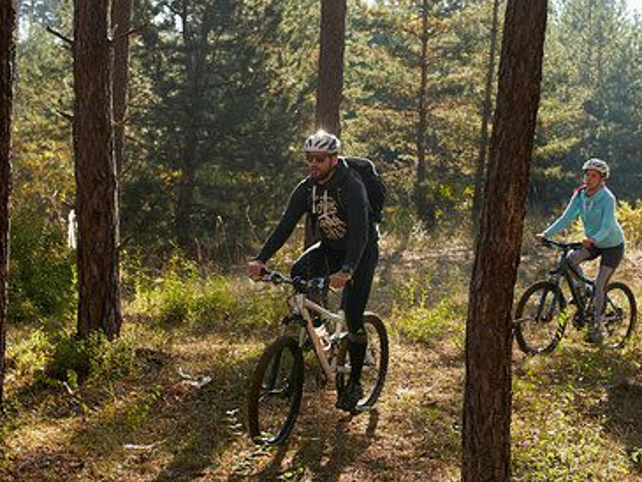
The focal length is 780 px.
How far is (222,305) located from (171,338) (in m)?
1.48

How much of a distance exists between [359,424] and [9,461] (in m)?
2.93

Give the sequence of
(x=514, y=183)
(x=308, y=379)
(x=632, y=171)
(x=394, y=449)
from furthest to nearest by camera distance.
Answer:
(x=632, y=171) > (x=308, y=379) > (x=394, y=449) > (x=514, y=183)

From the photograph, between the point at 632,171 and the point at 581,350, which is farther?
the point at 632,171

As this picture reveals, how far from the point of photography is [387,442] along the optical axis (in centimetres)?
680

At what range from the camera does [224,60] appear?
72.6 ft

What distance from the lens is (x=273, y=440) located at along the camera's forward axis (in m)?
6.43

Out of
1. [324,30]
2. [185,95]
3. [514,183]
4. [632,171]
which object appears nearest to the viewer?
[514,183]

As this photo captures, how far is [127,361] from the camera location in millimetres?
8391

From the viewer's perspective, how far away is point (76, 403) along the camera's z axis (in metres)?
7.44

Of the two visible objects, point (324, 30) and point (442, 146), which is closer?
point (324, 30)

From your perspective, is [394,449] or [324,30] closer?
[394,449]

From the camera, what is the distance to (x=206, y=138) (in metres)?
22.0

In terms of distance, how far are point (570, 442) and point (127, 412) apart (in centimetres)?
384

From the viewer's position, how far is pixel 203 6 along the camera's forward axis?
21.6 meters

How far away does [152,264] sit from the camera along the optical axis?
18390 millimetres

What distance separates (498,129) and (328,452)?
311 centimetres

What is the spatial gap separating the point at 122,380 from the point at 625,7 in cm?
5020

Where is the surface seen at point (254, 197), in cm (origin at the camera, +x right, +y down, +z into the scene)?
(-189, -125, 2245)

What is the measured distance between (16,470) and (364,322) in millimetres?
3200

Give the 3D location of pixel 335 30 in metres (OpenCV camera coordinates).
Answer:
(0.23, -3.35, 12.27)

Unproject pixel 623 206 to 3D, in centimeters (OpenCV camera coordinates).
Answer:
(893, -102, 2258)

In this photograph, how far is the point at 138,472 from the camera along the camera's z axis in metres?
6.01
